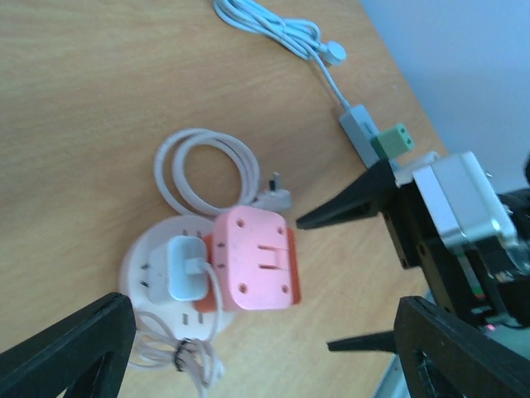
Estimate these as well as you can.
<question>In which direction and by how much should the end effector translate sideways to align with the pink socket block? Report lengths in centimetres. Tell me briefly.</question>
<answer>Looks like 0.9 centimeters to the left.</answer>
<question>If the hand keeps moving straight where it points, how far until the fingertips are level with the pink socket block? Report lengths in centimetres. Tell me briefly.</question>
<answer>Roughly 10.1 centimeters ahead of the tips.</answer>
